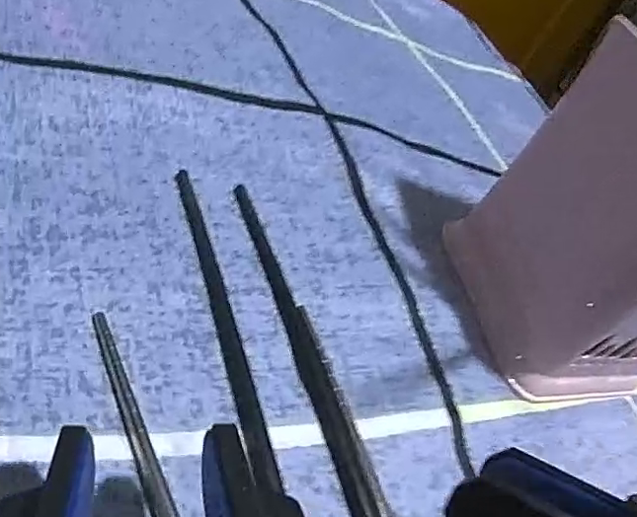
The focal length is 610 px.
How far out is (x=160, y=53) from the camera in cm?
26.5

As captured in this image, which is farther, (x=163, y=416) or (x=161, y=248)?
(x=161, y=248)

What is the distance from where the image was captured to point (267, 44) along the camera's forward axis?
0.322m

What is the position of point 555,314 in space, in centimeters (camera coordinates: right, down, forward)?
(10.1, 2.2, 24.2)

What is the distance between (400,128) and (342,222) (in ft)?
0.371

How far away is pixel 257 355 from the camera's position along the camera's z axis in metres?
0.186

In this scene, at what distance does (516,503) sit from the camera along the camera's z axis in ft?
0.430

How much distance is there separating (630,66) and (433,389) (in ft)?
0.492

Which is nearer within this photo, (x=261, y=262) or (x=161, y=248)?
(x=161, y=248)

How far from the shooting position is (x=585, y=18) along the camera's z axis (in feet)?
6.007

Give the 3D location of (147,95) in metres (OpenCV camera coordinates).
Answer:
(-0.068, -0.068, 0.238)

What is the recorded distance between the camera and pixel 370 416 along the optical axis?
0.196 metres

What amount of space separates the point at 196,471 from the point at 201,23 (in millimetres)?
240

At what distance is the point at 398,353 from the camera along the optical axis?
0.728ft

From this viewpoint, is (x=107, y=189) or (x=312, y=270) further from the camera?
(x=312, y=270)

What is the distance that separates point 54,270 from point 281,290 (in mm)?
78

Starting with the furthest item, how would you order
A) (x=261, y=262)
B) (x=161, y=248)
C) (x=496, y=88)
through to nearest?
1. (x=496, y=88)
2. (x=261, y=262)
3. (x=161, y=248)

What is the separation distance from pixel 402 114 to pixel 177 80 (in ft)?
0.501

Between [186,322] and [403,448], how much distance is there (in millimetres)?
83

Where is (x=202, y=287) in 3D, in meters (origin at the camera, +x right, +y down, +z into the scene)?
(-0.037, 0.009, 0.191)

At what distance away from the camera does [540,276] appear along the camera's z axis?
249 millimetres

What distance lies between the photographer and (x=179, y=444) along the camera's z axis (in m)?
0.152

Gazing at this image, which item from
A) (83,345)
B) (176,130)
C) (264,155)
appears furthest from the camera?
(264,155)
